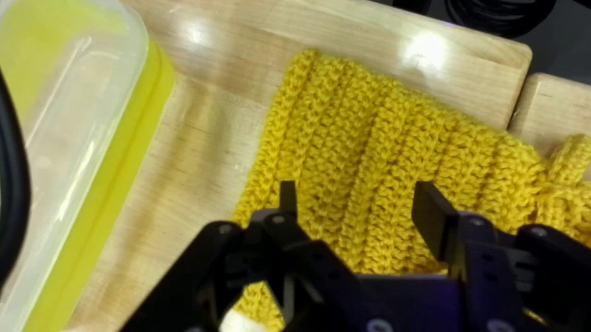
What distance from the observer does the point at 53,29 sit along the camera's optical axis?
9.61 inches

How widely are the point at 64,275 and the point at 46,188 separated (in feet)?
0.267

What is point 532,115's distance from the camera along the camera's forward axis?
21.6 cm

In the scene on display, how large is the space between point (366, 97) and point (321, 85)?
0.030 m

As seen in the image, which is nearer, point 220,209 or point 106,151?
point 106,151

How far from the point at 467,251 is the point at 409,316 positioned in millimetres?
30

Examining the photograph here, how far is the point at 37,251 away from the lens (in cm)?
24.9

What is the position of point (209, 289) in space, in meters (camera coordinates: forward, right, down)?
(0.091, -0.023, 0.033)

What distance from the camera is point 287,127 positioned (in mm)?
221

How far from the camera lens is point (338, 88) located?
0.711ft

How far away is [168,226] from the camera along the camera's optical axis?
242 millimetres

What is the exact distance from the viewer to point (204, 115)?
0.249 meters

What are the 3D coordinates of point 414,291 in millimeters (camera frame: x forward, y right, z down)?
(91, 32, 34)

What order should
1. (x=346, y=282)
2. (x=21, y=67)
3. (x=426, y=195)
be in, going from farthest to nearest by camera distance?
(x=21, y=67) → (x=426, y=195) → (x=346, y=282)

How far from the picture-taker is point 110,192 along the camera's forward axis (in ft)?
0.713

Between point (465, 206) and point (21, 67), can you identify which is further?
point (21, 67)

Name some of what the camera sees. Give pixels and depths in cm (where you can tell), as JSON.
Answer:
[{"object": "clear-lidded yellow container", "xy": [143, 110]}, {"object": "ribbed knit", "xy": [369, 138], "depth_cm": 21.0}]

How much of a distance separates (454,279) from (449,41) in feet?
0.605
